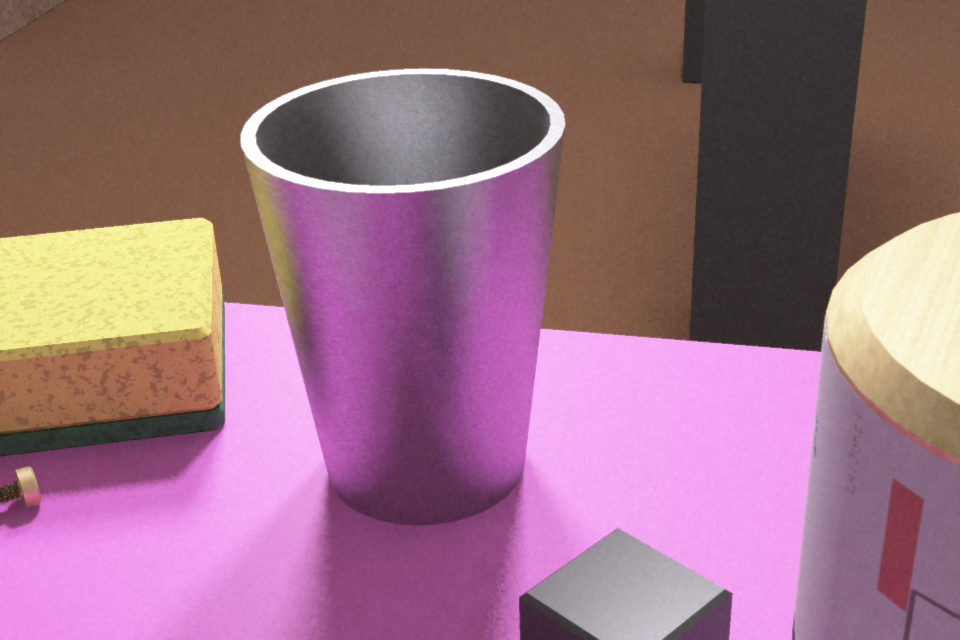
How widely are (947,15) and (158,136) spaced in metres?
1.499

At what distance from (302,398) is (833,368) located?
0.211 metres

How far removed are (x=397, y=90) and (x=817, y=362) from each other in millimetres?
138

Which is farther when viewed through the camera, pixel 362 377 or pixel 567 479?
pixel 567 479

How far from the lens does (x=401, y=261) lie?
10.63 inches

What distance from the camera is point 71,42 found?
2656mm

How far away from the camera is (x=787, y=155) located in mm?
1335

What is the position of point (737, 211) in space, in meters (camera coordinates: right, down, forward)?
(0.261, -0.110, 1.377)

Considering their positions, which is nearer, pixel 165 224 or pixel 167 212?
pixel 165 224

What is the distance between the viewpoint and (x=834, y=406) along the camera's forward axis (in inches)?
6.84

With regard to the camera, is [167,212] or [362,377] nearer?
[362,377]

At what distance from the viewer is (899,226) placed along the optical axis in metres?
1.841

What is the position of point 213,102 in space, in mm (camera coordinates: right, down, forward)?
(-459, -375, 2343)

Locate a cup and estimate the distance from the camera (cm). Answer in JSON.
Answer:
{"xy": [413, 276], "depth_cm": 27.2}

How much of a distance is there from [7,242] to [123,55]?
2.311 metres

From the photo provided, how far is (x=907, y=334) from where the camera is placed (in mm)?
169

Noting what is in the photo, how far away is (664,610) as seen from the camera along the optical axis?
246mm

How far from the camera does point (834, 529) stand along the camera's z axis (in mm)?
179
